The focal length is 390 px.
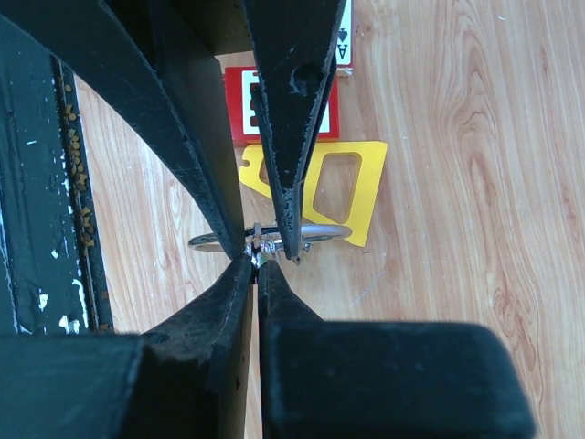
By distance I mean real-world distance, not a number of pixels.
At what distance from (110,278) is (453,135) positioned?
0.347 m

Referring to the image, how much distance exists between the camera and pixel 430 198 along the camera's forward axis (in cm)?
37.4

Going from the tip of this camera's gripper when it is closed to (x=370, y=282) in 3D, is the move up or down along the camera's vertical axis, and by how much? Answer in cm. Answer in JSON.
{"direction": "down", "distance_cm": 4.1}

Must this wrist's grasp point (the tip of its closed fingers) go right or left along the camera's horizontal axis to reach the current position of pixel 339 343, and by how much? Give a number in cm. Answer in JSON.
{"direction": "right", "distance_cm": 1.8}

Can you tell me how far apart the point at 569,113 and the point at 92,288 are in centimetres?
48.2

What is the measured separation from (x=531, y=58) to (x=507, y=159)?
0.329ft

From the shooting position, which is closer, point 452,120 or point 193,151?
point 193,151

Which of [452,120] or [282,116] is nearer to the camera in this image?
[282,116]

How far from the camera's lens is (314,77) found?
89 mm

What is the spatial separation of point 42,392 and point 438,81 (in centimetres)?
40.7

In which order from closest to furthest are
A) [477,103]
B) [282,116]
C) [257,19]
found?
1. [257,19]
2. [282,116]
3. [477,103]

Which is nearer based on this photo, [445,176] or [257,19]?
[257,19]

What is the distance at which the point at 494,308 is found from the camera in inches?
14.87

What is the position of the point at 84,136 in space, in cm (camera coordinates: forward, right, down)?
(35.0, -19.2, -7.6)

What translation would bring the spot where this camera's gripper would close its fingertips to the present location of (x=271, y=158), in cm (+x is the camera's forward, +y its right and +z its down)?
(-3.7, 0.8, -3.5)

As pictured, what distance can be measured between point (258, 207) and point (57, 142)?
0.195 meters

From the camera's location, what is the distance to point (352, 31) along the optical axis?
1.214ft

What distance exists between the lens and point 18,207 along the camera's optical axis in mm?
343

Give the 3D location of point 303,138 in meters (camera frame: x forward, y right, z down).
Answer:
(0.105, 0.003, -0.022)

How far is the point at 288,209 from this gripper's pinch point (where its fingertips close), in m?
0.032

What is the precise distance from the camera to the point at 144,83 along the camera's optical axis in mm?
87

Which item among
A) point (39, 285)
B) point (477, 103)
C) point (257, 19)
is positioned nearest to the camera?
point (257, 19)

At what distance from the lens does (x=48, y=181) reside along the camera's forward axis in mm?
347

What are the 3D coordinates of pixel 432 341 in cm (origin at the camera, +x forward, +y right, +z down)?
(3.4, 1.2, 1.0)

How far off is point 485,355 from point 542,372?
0.431 metres

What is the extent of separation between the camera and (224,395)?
0.217ft

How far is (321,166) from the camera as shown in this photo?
0.352 meters
